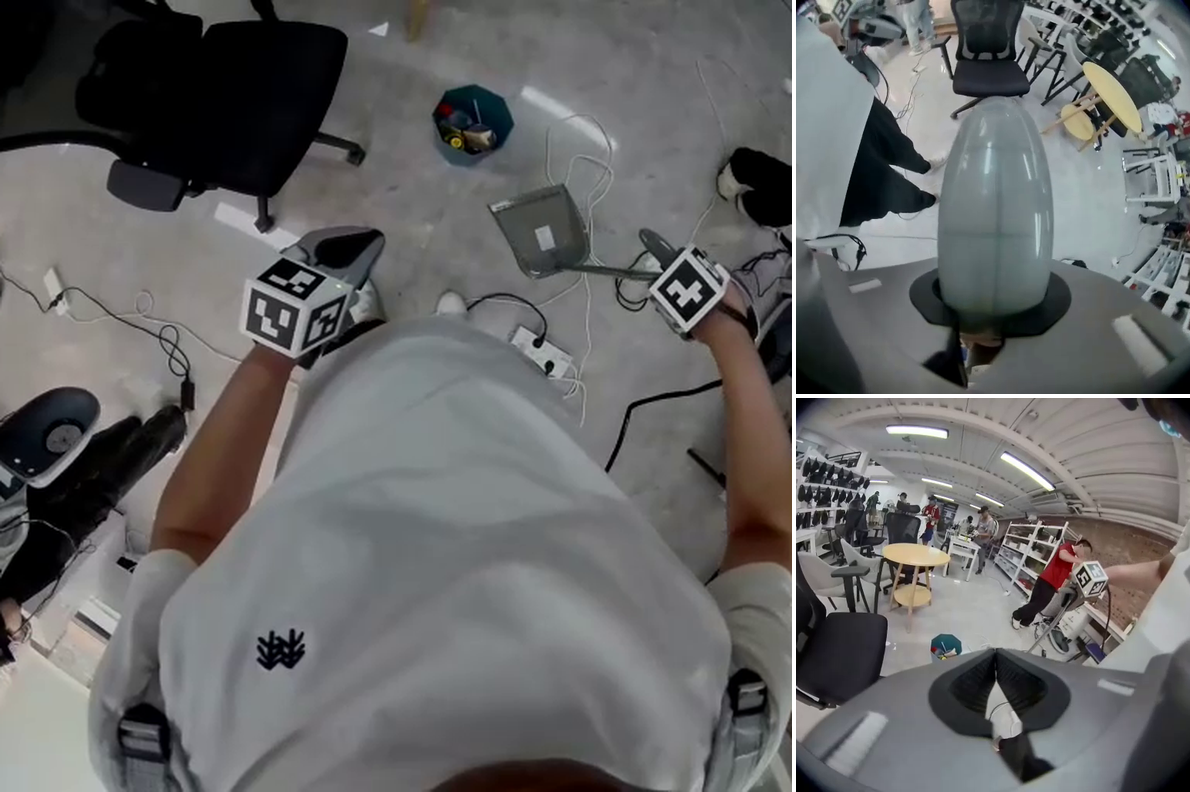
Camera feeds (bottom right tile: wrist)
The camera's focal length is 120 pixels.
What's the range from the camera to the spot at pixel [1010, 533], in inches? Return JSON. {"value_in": 174.0}
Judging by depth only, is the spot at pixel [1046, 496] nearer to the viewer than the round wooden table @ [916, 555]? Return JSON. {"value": false}
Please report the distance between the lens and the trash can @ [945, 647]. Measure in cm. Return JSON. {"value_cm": 85.6}
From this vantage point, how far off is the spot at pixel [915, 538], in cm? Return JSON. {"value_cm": 134.6}
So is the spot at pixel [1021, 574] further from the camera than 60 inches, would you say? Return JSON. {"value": true}
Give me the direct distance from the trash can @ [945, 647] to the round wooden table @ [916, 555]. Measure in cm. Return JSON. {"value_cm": 77.8}
